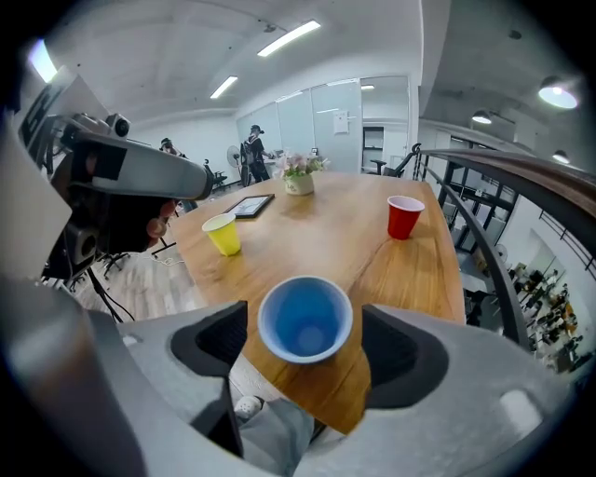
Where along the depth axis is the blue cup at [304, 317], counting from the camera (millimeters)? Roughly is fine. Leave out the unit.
128
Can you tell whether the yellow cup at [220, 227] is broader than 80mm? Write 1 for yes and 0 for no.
0
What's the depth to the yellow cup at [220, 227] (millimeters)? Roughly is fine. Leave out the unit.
248
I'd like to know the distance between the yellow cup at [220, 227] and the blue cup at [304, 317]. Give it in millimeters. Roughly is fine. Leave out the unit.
221
